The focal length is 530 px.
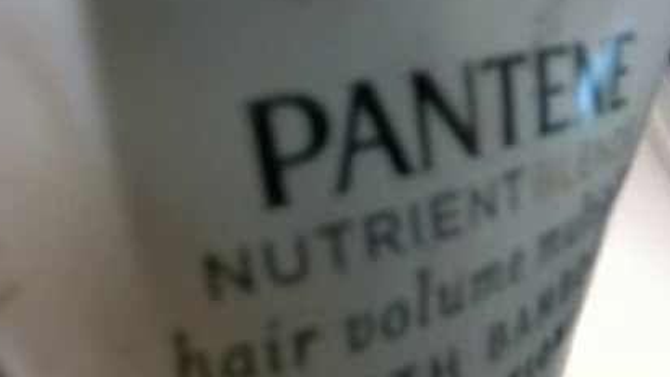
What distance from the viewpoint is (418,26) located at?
5.9 cm

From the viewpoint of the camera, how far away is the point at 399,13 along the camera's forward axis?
2.30 inches

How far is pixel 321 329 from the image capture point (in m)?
0.063

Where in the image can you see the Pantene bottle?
(381, 129)

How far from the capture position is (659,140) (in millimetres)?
443
